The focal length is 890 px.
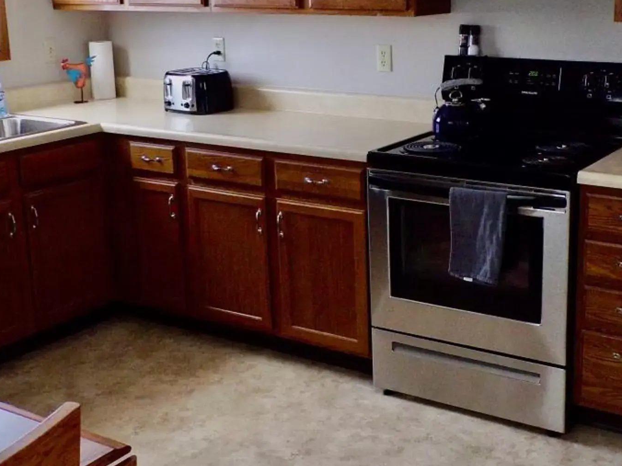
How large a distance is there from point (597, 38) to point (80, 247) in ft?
7.63

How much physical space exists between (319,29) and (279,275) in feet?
3.76

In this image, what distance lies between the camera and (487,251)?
9.41 feet

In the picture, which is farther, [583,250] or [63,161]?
[63,161]

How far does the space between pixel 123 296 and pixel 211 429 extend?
116cm

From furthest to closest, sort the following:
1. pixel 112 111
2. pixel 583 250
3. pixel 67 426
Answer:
pixel 112 111 → pixel 583 250 → pixel 67 426

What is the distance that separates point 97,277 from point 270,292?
89cm

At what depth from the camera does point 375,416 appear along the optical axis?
3213mm

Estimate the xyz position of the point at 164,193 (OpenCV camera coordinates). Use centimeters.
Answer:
(-61, -17, 382)

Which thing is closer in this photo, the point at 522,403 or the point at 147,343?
the point at 522,403

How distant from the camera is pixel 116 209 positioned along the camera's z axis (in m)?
4.03

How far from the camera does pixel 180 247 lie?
12.6ft

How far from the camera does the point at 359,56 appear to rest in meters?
3.86

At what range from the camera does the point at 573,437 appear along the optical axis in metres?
2.97

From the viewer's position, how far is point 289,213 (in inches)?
136

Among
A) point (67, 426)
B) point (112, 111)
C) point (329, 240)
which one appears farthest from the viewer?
point (112, 111)

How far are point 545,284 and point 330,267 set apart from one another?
898 millimetres

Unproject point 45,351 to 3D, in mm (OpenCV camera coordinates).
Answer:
(-1093, 486, 3909)

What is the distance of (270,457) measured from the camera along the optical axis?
9.80 feet

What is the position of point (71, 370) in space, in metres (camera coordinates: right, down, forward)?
(-0.94, 0.54, 3.70)

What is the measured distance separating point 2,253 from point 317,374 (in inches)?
52.0

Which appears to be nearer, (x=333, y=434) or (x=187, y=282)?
(x=333, y=434)

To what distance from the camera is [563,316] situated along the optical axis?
9.34ft
